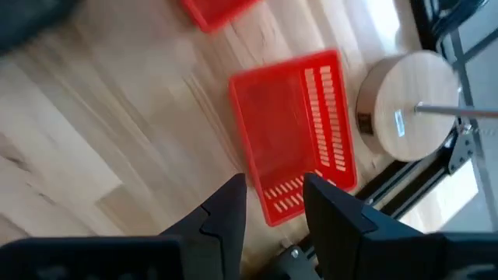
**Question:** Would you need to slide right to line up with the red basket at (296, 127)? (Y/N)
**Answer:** Y

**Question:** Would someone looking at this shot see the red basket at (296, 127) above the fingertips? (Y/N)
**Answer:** Y

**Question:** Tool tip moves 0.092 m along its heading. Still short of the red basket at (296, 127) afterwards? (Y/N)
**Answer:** Y

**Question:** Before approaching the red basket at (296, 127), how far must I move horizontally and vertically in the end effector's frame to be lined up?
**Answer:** right: 0.041 m, down: 0.036 m

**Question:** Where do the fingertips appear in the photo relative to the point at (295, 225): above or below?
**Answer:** above

